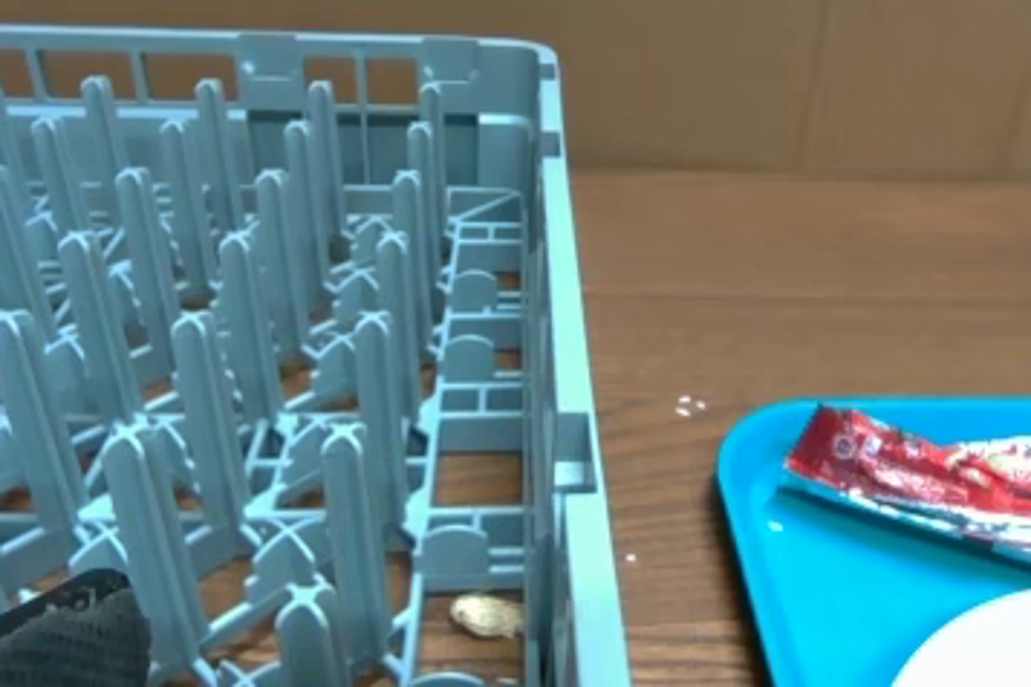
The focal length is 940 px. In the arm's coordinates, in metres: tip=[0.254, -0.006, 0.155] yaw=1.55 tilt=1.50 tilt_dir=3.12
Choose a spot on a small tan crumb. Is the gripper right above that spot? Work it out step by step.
Small tan crumb: at (489, 613)
Going straight down, the gripper lands: below the image
Gap right in the image: about -0.024 m
Gap up in the image: about 0.135 m
Image right, in the arm's axes = (cos(yaw), sin(yaw)) = (cos(1.55), sin(1.55)) = (0.021, 1.000)
Image up, in the arm's axes = (-sin(yaw), cos(yaw)) = (-1.000, 0.021)
Move = gap right * image right + gap up * image up = -0.024 * (0.021, 1.000) + 0.135 * (-1.000, 0.021) = (-0.136, -0.021) m
New position = tip + move = (0.254, -0.006) + (-0.136, -0.021) = (0.118, -0.027) m
Length of the move = sqrt((-0.136)^2 + (-0.021)^2) = 0.138 m
Lined up (within 0.02 m)? 0.138 >= 0.02, so no
